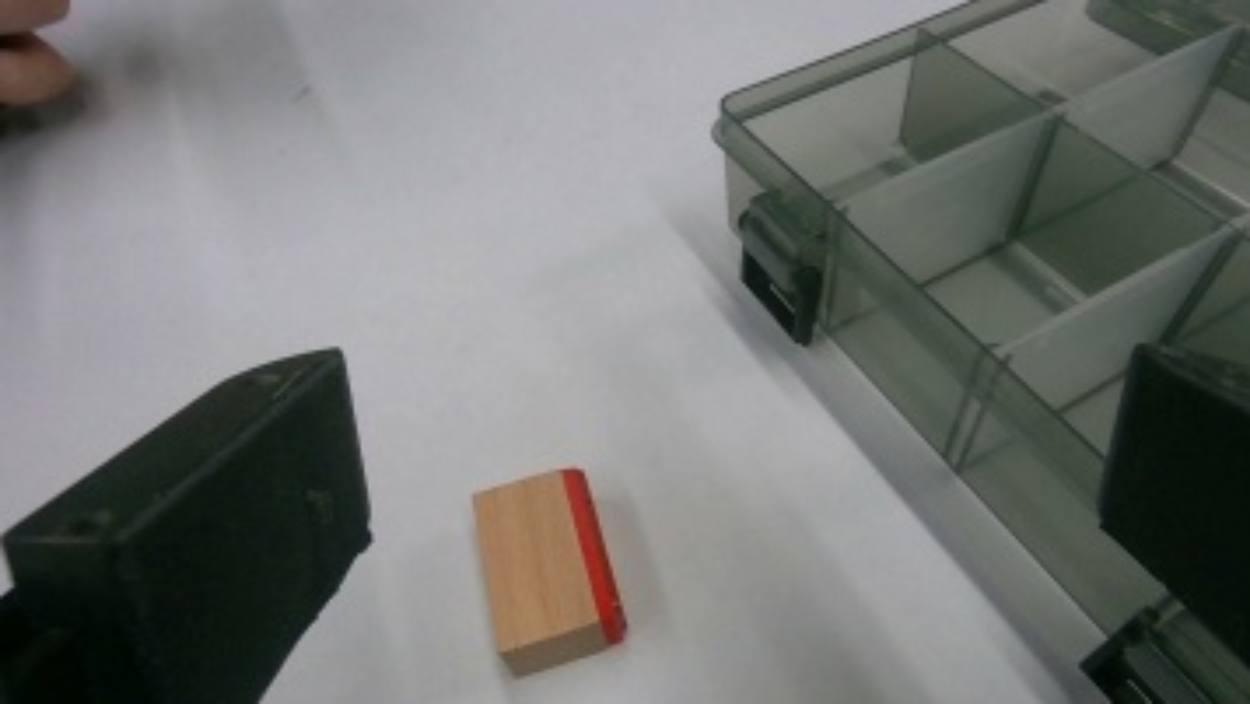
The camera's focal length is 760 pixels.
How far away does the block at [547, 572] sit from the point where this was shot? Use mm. 147
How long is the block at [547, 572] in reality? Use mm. 37
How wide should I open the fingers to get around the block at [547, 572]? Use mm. 23
